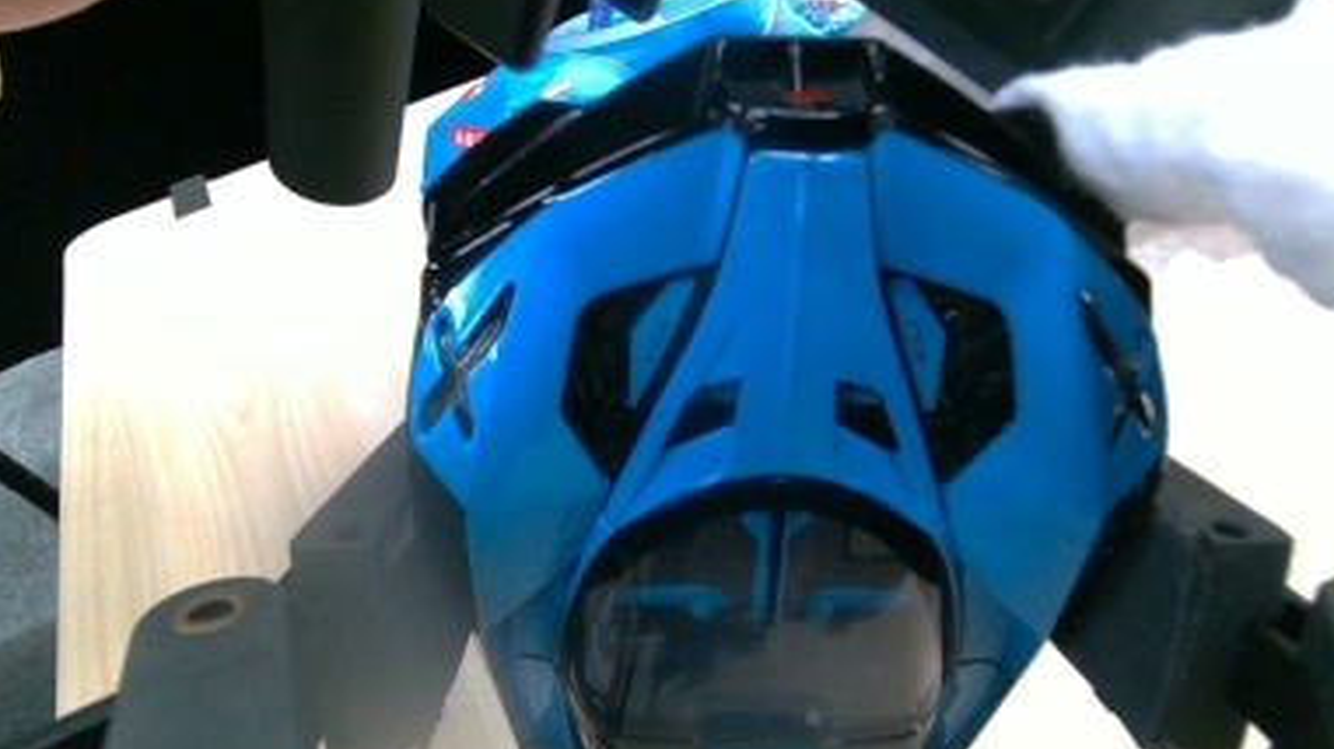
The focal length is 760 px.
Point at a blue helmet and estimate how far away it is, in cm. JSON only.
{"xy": [786, 414], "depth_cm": 6.2}
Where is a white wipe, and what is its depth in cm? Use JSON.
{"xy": [1248, 131], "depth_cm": 6.9}
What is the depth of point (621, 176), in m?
0.059
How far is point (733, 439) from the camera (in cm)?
6.3
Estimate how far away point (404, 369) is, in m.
0.313
